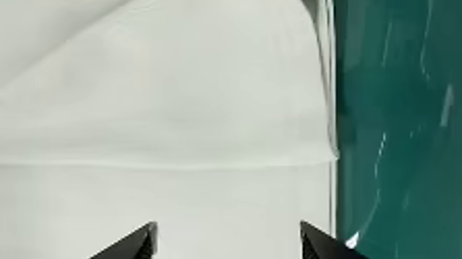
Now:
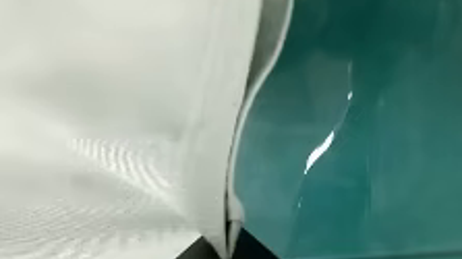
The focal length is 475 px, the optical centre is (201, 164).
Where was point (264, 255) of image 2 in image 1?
on the gripper
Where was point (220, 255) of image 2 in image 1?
on the gripper
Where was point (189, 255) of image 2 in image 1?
on the gripper
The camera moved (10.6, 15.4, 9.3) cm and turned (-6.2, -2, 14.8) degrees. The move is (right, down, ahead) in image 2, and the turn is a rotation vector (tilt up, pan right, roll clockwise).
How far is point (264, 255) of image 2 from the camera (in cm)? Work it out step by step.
Match in image 1: it moves with the camera, so can't triangulate
Depth ≈ 13.5 cm
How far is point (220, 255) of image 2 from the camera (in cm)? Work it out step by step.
Match in image 1: it moves with the camera, so can't triangulate
Depth ≈ 13.8 cm
